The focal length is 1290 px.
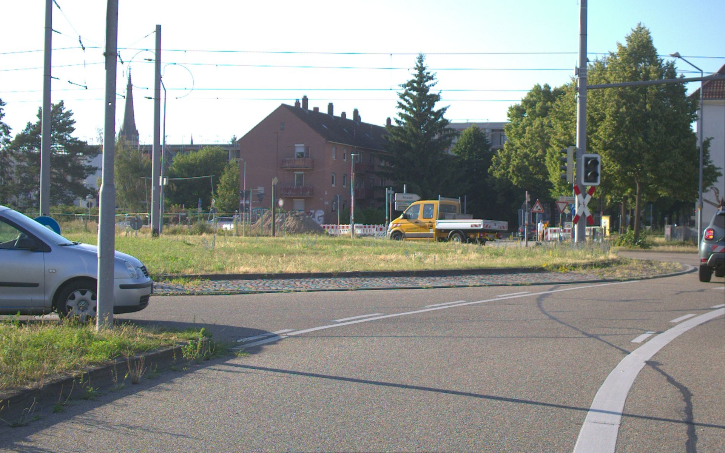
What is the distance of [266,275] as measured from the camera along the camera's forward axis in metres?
23.3

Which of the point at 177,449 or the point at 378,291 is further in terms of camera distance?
the point at 378,291

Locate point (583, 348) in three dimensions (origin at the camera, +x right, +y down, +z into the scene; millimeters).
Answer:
(2516, 1419, 14559)

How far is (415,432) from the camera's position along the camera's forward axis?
28.9 ft

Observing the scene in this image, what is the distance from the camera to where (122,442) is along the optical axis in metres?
8.03

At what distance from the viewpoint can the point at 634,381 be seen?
12.0 m

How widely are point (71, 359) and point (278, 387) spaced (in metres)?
1.70

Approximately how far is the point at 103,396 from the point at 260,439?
6.26 ft

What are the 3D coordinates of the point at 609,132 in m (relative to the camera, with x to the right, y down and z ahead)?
(13.51, -4.81, 70.08)

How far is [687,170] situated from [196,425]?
6322 centimetres

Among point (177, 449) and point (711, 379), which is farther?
point (711, 379)

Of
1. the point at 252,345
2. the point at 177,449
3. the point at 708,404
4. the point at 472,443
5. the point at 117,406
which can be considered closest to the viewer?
the point at 177,449

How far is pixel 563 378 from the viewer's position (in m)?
12.0

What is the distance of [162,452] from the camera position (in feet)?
25.5

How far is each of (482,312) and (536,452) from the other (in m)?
10.4

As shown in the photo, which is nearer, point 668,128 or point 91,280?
point 91,280

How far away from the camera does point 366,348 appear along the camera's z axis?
13736 mm

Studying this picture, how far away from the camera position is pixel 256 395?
10.1 metres

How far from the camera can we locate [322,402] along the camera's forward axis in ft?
33.3

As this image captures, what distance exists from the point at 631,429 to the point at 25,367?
14.9ft

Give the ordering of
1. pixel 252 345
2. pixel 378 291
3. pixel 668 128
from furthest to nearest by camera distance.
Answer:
pixel 668 128 > pixel 378 291 > pixel 252 345

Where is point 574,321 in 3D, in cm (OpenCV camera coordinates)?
(293, 136, 1770)

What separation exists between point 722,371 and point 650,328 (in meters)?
4.39
